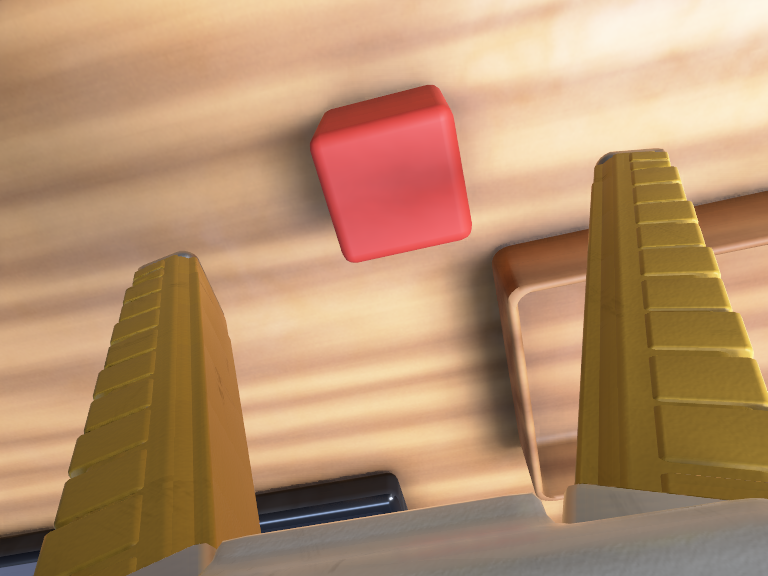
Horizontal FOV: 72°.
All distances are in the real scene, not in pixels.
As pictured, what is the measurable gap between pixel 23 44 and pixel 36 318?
0.159 meters

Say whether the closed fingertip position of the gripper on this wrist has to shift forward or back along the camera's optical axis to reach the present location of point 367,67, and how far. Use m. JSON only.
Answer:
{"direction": "forward", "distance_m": 0.085}

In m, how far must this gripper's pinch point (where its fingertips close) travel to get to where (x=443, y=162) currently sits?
0.063

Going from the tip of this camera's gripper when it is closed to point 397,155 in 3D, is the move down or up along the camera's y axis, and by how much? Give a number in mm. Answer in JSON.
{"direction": "up", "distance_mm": 39}

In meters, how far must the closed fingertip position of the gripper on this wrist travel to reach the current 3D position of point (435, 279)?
0.144

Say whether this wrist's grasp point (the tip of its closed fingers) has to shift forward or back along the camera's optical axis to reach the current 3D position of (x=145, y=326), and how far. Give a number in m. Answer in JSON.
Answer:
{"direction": "back", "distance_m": 0.044}

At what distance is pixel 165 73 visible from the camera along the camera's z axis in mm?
254

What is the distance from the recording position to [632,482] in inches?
2.39

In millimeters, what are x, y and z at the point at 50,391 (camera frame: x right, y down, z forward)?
(-222, 69, 352)

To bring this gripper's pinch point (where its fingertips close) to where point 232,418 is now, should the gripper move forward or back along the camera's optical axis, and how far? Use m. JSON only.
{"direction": "back", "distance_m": 0.051}

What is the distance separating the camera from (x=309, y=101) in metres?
0.260

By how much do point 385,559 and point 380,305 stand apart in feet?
0.884

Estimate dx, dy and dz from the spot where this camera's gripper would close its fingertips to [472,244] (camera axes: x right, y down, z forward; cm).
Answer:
(4.6, -1.1, 13.0)

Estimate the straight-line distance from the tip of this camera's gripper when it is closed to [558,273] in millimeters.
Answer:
121

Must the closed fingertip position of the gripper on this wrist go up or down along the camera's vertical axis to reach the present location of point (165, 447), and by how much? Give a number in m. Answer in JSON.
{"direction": "down", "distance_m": 0.040}

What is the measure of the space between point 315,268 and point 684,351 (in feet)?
0.804

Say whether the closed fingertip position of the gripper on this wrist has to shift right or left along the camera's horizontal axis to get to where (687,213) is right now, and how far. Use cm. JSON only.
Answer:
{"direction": "right", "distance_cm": 5.9}

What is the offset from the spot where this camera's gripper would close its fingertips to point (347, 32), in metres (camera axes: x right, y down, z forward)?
(-0.021, -0.105, 0.077)

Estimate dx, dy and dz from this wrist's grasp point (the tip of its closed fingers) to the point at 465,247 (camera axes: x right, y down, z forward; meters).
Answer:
(0.043, -0.009, 0.131)

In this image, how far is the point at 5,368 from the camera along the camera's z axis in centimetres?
34.2
